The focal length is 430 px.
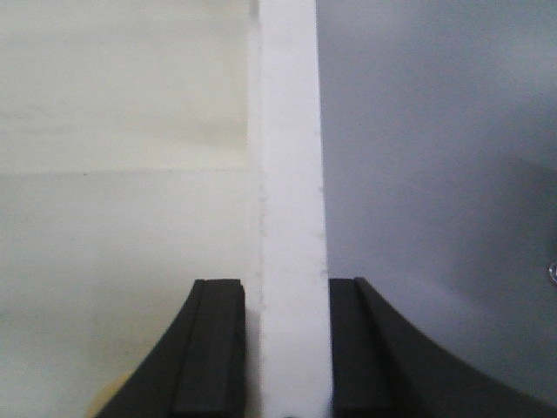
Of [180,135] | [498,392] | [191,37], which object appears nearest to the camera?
[498,392]

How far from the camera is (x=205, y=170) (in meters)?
0.34

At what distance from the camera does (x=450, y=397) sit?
6.6 centimetres

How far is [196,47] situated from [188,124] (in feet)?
0.26

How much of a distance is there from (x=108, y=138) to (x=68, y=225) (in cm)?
8.9

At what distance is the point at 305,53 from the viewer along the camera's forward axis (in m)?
0.12

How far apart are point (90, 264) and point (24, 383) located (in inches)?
3.44

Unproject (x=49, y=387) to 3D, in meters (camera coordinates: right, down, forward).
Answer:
(-0.153, 0.130, 0.292)

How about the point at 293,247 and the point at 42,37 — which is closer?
the point at 293,247

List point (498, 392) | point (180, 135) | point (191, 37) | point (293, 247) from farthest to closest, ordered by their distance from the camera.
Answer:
point (180, 135) → point (191, 37) → point (293, 247) → point (498, 392)

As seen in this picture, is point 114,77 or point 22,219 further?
point 22,219

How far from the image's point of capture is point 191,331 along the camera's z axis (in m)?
0.09

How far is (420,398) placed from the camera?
66 mm

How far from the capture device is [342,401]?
0.253 feet

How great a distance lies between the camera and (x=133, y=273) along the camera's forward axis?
0.32 m

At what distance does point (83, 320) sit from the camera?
1.004 ft

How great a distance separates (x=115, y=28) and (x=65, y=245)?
0.649 ft

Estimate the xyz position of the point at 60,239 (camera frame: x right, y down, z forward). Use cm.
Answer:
(-16.4, 3.4, 32.8)

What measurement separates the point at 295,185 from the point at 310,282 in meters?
0.02

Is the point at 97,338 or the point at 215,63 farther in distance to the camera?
the point at 97,338

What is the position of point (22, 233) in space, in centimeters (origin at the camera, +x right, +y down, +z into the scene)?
(-19.5, 3.0, 33.1)

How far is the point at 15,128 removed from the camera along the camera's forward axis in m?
0.27

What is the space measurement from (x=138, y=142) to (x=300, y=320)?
23.8 cm
